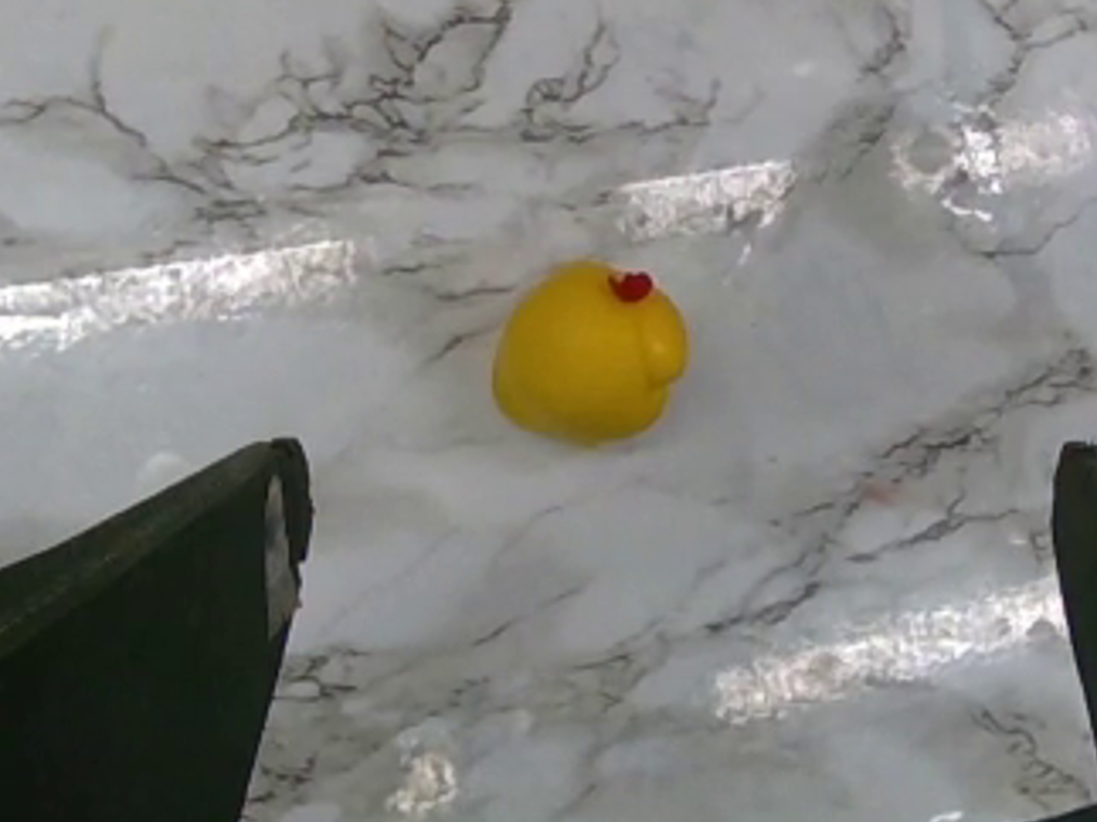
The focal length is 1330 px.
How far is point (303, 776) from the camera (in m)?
0.30
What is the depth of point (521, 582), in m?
0.31
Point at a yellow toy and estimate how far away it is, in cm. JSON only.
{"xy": [592, 354], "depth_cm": 27.0}
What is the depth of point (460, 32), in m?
0.32
